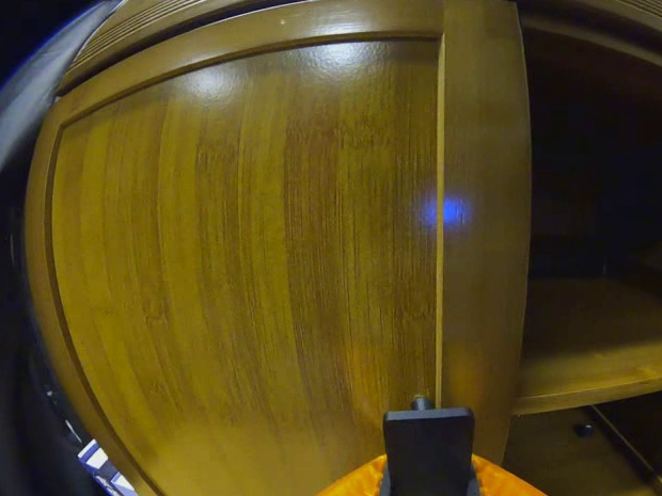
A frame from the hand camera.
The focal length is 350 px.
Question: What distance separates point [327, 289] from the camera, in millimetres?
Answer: 130

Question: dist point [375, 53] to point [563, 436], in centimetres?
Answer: 52

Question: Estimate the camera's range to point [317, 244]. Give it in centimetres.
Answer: 13

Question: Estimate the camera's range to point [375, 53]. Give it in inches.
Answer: 5

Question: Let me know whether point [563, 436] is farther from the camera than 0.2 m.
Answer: Yep

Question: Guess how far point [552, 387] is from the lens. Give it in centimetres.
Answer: 12

